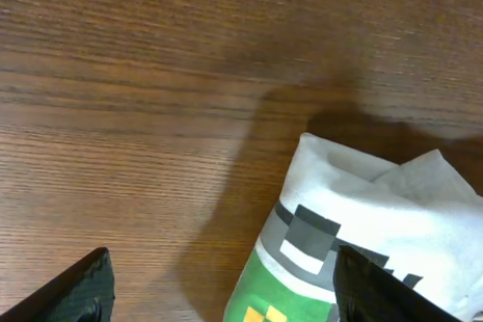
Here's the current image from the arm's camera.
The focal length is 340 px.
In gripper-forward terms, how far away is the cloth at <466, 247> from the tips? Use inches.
Approximately 1.9 in.
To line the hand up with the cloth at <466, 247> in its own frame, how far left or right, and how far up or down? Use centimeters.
Right 11.2 cm; down 3.9 cm.
